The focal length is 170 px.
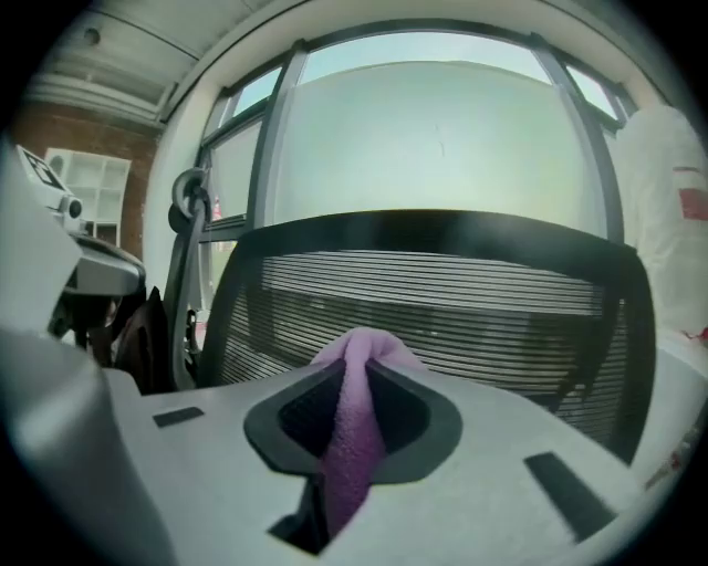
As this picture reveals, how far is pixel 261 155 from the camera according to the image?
2.233ft

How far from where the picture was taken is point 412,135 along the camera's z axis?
54.8cm

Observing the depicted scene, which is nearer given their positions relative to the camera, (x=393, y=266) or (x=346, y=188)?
(x=393, y=266)

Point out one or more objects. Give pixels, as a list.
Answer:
- purple cloth (352, 443)

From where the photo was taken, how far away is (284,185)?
77.4cm

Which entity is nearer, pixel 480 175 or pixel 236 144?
pixel 480 175

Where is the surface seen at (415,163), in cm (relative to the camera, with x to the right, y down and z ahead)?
(23.7, -46.1, 56.4)

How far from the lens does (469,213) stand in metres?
0.123

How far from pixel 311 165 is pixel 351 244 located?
786mm

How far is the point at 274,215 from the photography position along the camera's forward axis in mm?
814

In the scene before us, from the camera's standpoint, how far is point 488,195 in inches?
19.28

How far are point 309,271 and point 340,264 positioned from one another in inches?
1.48

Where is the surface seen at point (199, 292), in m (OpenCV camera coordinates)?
(-1.375, 0.118, 1.157)

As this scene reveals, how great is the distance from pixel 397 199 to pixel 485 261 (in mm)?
575

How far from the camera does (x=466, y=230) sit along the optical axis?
124 millimetres

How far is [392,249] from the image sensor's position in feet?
0.492

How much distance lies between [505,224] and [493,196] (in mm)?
604
